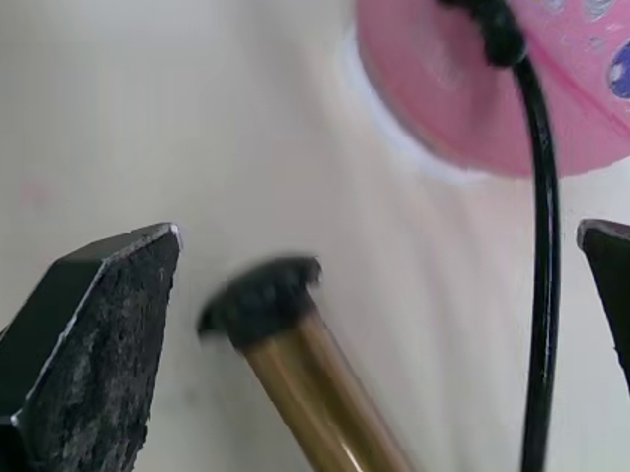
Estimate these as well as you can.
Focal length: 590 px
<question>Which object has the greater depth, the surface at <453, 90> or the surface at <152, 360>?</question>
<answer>surface at <453, 90></answer>
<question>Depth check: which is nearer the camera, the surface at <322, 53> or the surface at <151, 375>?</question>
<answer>surface at <151, 375></answer>
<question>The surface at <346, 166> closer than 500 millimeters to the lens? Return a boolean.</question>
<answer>True</answer>
